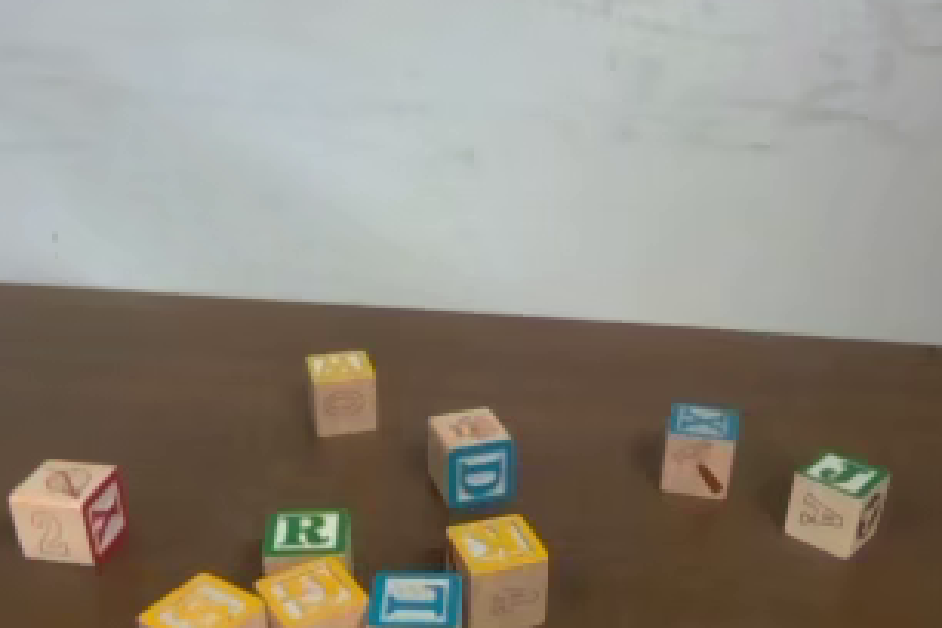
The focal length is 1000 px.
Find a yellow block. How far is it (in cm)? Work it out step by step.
Pixel: (315, 592)
Edge pixels: (270, 604), (356, 582)
Apparent size = sqrt((356 - 270)^2 + (604 - 582)^2) = 89 px
Physical size: about 3.0 cm
Depth = focal length * physical size / apparent size = 1000 * 3.0 / 89 = 33.7 cm
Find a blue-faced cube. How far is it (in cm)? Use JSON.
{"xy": [417, 595], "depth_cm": 34.1}
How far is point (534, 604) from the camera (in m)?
0.372
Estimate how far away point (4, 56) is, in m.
0.591
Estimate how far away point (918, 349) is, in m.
0.619
